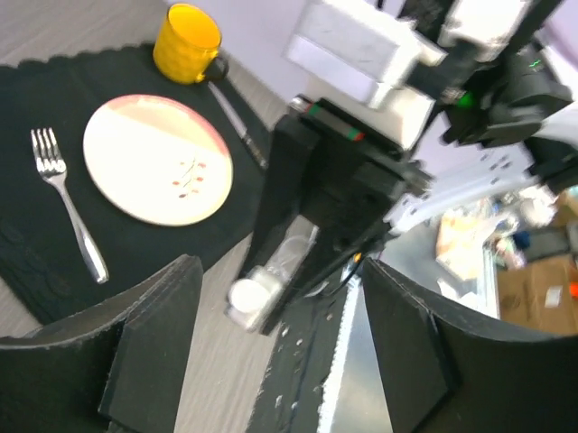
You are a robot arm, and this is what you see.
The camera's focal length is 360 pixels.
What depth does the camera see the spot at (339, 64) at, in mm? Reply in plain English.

Relative to the camera, the spot at (339, 64) sits at a depth of 119 millimeters.

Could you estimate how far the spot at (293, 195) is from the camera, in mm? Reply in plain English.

The estimated depth of the spot at (293, 195) from the camera is 188 millimeters.

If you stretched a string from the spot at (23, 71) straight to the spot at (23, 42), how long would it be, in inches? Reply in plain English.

The segment joining the spot at (23, 71) and the spot at (23, 42) has a length of 2.1 inches.

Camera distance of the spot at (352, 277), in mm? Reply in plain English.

Seen from the camera, the spot at (352, 277) lies at a depth of 661 millimeters.

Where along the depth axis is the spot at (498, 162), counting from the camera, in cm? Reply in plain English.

The distance between the lens and the spot at (498, 162) is 45.3 centimeters.

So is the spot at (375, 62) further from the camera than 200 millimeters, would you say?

Nope

